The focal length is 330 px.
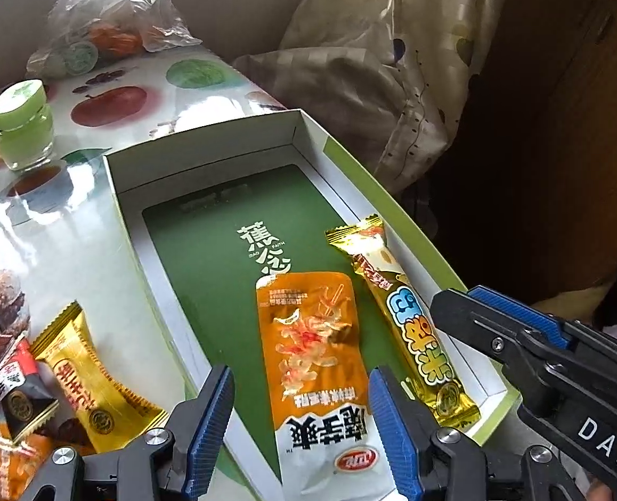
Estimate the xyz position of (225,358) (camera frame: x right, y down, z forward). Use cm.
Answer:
(-4.1, 5.2, 15.1)

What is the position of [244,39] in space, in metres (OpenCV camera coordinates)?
(-0.119, -0.421, 0.542)

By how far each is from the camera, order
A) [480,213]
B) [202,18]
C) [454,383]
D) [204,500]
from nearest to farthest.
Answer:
[204,500] < [454,383] < [202,18] < [480,213]

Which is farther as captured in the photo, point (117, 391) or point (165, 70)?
point (165, 70)

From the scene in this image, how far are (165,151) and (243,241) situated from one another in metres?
0.08

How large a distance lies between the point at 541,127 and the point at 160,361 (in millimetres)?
842

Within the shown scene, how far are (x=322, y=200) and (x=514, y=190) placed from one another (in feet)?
2.35

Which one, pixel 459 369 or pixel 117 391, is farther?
pixel 459 369

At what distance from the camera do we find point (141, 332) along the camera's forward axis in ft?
0.49

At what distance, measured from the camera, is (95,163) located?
8.39 inches

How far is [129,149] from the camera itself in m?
0.17

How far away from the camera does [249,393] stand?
0.473ft

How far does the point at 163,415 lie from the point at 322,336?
0.282 feet

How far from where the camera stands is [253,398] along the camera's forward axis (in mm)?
143

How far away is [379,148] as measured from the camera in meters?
0.55

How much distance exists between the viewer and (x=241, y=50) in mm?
556

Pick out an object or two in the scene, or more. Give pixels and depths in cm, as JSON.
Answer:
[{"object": "glossy orange plastic pouch", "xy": [317, 359], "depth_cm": 15.3}, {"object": "shallow cardboard box", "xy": [126, 183], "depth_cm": 18.9}, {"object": "table", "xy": [51, 252], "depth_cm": 16.1}]

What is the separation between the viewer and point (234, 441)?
0.13 meters
